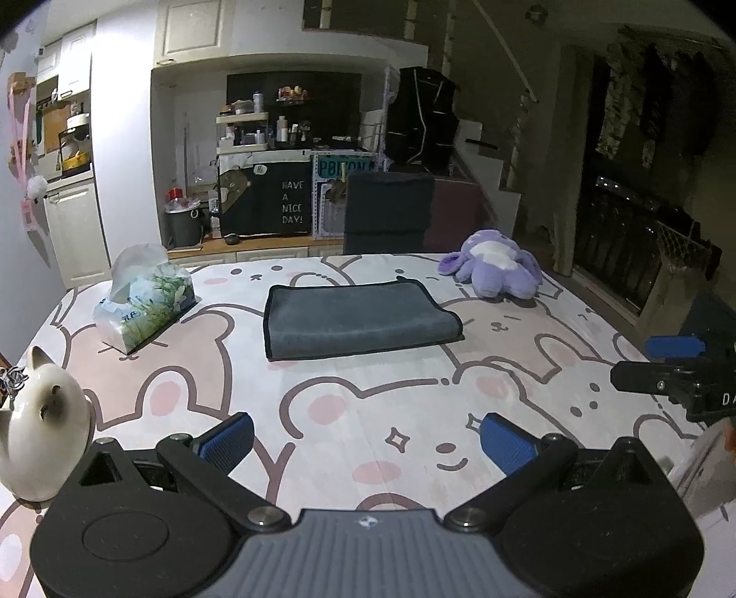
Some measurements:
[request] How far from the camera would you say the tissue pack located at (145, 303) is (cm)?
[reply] 44.9
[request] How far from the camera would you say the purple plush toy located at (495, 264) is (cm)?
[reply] 65.5
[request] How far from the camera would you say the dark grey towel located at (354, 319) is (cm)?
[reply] 54.2
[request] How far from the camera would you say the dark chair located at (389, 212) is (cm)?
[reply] 135.2
